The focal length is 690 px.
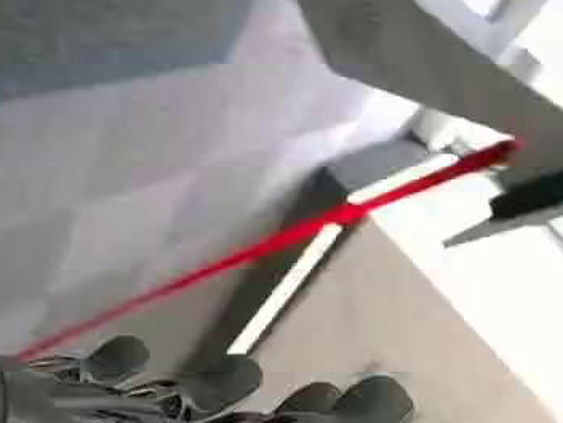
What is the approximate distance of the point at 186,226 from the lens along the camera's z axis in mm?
2825

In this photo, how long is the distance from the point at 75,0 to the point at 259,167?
146.6 centimetres

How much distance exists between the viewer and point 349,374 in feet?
11.890

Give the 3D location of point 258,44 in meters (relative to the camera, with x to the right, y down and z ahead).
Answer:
(-0.076, -0.512, 2.134)

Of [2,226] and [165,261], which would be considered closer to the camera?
[2,226]

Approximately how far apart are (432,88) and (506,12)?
2460mm

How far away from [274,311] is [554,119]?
9.340 feet

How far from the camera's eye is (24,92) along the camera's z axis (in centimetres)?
159.1

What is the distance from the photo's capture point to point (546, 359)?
3288 mm

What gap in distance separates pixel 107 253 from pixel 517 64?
1.733m

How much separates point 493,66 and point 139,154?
1.282 metres

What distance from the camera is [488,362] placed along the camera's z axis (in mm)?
3239

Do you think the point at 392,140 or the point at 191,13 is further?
the point at 392,140

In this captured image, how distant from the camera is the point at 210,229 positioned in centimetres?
300.6

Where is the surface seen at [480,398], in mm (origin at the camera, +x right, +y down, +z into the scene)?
(914, 866, 3275)

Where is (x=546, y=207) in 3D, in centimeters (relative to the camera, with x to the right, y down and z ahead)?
(37.5, -0.5, 102.2)

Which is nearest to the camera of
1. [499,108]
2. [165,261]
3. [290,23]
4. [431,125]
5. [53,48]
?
[499,108]

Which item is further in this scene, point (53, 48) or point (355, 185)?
point (355, 185)

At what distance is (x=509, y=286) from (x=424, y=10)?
2.619 metres

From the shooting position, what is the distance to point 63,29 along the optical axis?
59.84 inches

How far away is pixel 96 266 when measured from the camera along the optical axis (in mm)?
2537

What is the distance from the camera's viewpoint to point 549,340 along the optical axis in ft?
11.096

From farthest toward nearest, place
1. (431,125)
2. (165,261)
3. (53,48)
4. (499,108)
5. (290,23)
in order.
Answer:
(431,125) > (165,261) > (290,23) > (53,48) > (499,108)
